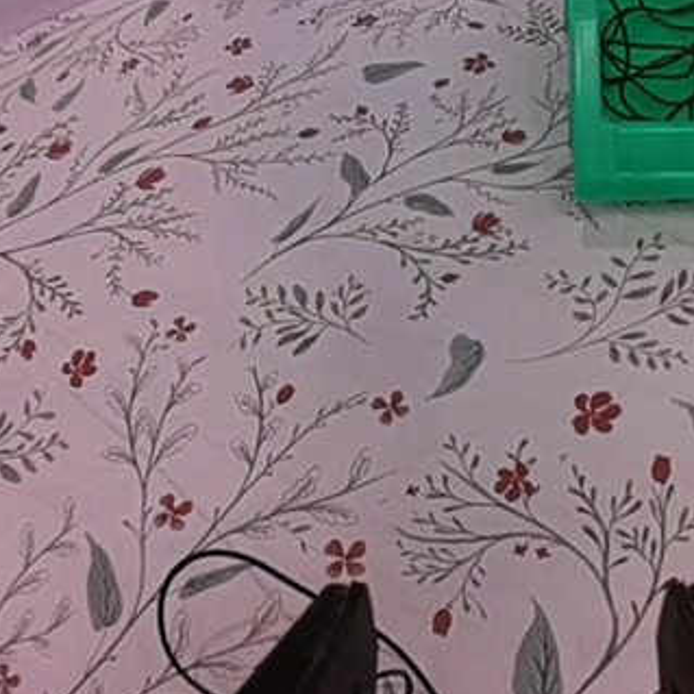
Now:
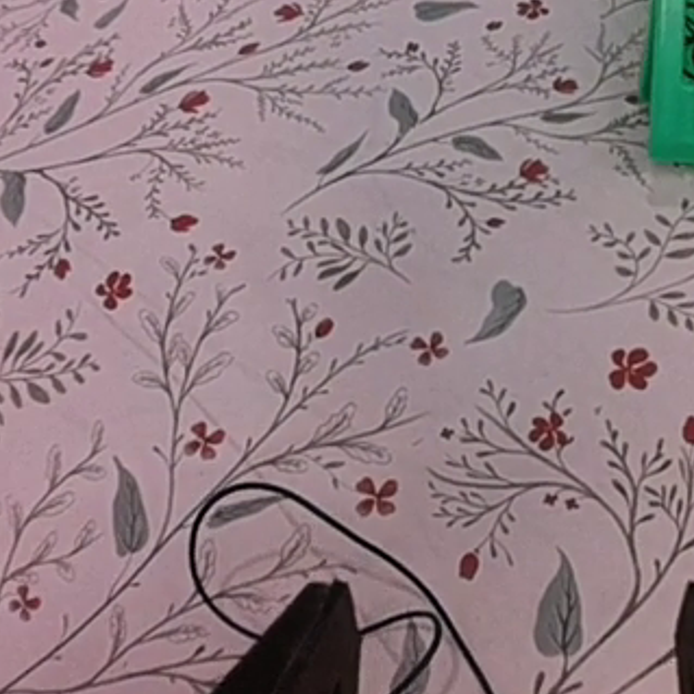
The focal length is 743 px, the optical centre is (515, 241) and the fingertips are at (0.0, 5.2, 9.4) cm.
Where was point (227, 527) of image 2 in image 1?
[199, 597]
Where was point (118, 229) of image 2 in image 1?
[81, 308]
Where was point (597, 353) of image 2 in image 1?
[559, 400]
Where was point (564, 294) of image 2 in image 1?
[523, 344]
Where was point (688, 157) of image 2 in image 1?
[625, 195]
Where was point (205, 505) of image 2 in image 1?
[176, 575]
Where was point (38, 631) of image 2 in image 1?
out of view
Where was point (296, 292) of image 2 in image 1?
[257, 360]
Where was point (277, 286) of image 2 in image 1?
[238, 355]
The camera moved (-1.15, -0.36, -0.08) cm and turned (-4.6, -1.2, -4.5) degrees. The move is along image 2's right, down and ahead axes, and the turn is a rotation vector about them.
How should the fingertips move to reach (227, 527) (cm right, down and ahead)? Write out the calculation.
In image 1: (199, 597)
Lens distortion: too large to triangulate
Depth by eye ≈ 21.0 cm
Right of the camera ≈ -9.0 cm
Down from the camera ≈ 9.0 cm
Offset = (right, down, depth) − fingertips = (-9.0, 9.0, 21.0) − (0.0, 5.2, 9.4) = (-9.0, 3.8, 11.6) cm
Between the fingers? no
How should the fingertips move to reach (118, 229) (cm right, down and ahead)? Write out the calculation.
In image 1: (81, 308)
Lens distortion: too large to triangulate
Depth by eye ≈ 27.9 cm
Right of the camera ≈ -16.5 cm
Down from the camera ≈ -0.5 cm
Offset = (right, down, depth) − fingertips = (-16.5, -0.5, 27.9) − (0.0, 5.2, 9.4) = (-16.5, -5.7, 18.5) cm
Between the fingers? no
